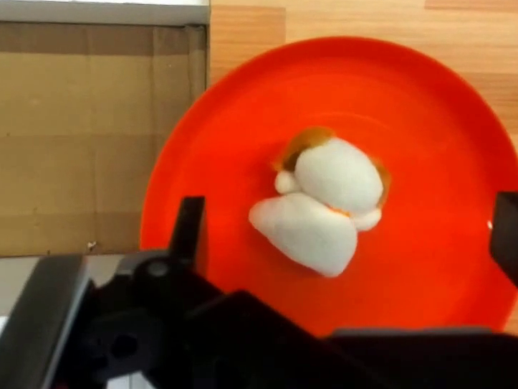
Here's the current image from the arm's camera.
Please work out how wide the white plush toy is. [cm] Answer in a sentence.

In reality, the white plush toy is 5.0 centimeters wide.

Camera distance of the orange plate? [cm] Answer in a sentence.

The orange plate appears at a camera distance of 26.7 centimeters.

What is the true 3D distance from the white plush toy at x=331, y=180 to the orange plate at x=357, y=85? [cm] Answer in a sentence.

The straight-line distance between the white plush toy at x=331, y=180 and the orange plate at x=357, y=85 is 5.8 centimeters.

